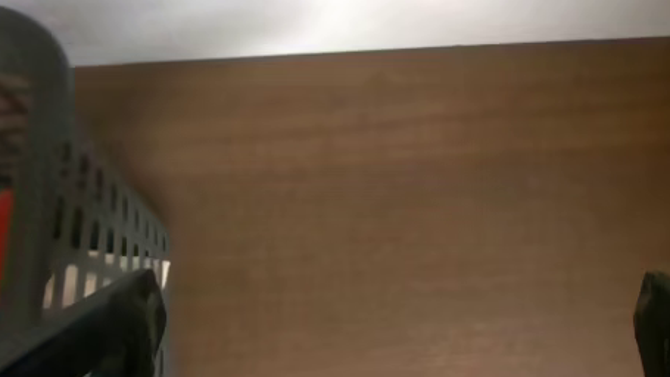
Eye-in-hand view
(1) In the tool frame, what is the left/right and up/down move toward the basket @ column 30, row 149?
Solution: left by 7.1 inches, down by 1.5 inches
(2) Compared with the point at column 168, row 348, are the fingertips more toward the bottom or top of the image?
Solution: top
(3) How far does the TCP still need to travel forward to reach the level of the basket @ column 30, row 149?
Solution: 5.1 inches
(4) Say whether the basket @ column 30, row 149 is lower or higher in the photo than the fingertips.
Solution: higher
